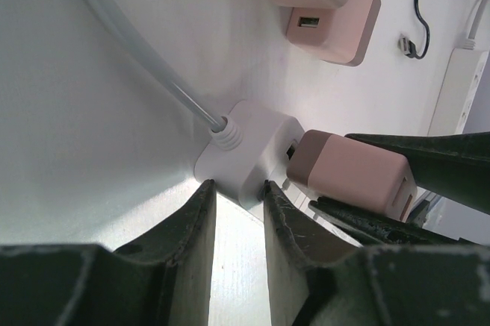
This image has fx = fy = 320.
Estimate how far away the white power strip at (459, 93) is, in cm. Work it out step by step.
True size ≈ 4.4 cm
Endpoints: (441, 88), (473, 98)
Apparent size = √((473 − 441)² + (98 − 88)²) = 34 px
Depth = focal length × true size ÷ apparent size = 320 × 4.4 ÷ 34 = 41.4 cm
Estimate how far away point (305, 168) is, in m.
0.14
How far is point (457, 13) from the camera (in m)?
0.37
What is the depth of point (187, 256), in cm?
7.0
